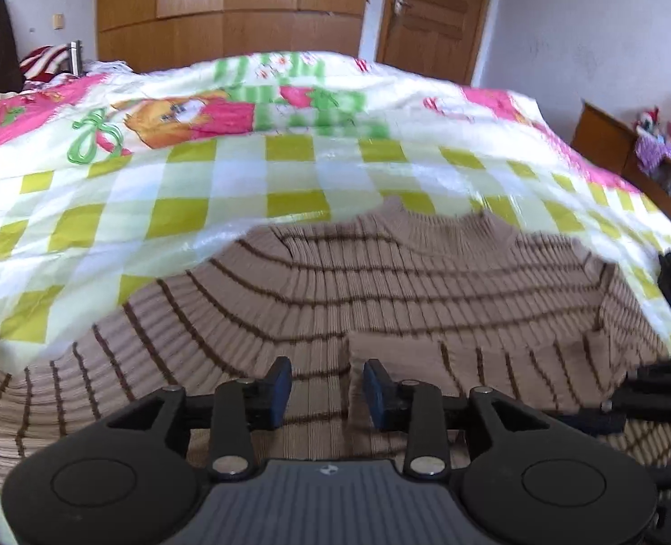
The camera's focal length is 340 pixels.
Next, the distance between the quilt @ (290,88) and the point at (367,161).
329 mm

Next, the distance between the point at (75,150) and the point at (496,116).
790 mm

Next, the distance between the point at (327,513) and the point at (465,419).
60 mm

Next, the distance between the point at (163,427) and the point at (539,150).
635 mm

